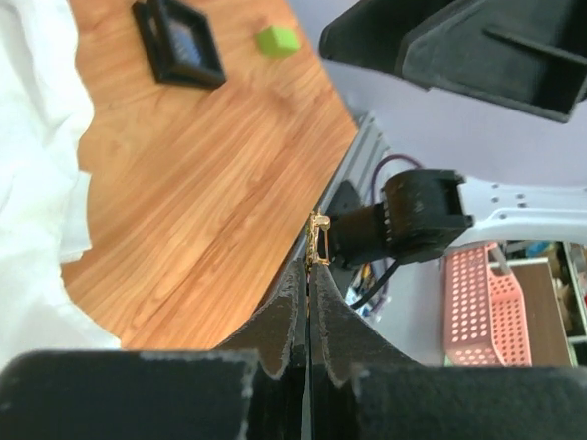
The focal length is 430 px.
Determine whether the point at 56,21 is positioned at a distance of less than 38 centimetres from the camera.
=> yes
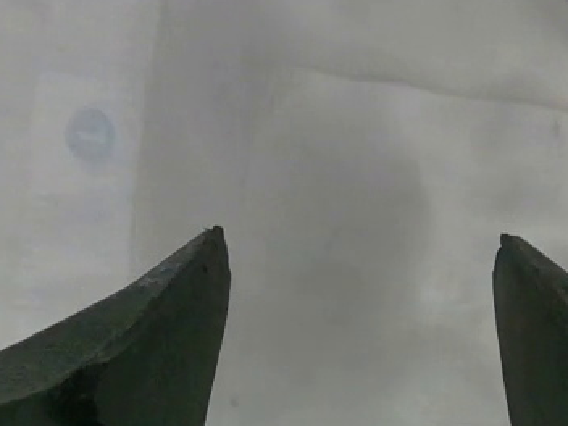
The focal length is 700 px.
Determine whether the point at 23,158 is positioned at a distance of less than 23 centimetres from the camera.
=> yes
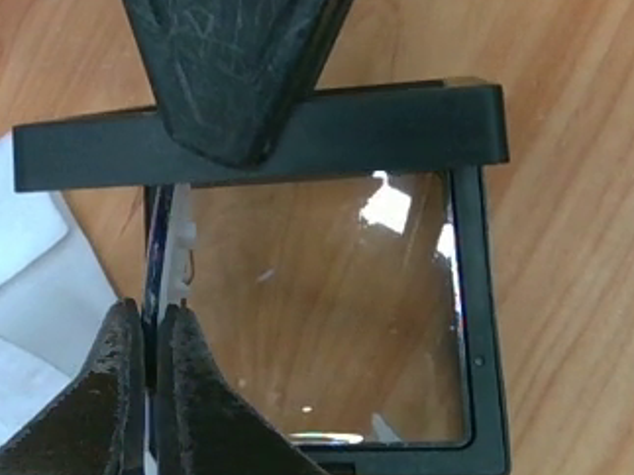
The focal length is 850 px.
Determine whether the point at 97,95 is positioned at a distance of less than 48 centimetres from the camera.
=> yes
